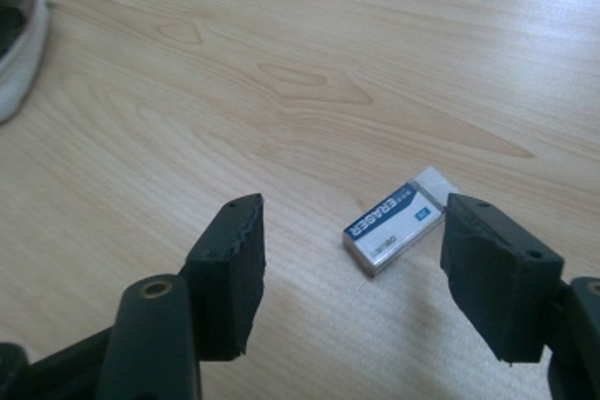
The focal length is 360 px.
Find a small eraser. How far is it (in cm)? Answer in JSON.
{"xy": [405, 215], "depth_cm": 12.9}
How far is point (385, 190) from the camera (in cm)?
14.5
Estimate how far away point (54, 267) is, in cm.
13.8
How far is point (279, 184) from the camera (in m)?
0.150
